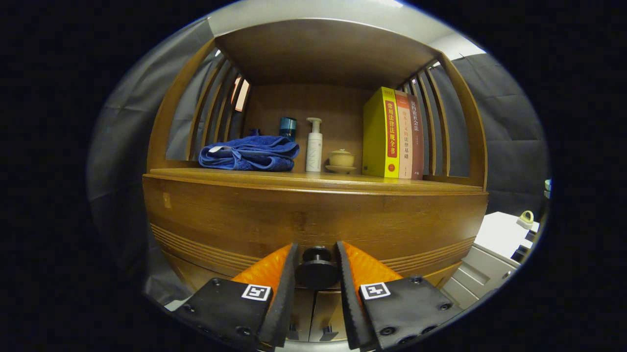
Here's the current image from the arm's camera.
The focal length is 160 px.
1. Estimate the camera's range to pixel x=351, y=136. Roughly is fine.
66 cm.
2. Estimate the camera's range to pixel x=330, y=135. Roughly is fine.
65 cm.
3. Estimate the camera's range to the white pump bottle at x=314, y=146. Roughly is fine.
60 cm.
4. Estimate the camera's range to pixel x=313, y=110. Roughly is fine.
63 cm.
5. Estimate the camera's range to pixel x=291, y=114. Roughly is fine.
63 cm.
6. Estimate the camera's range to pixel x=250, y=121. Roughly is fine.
62 cm.
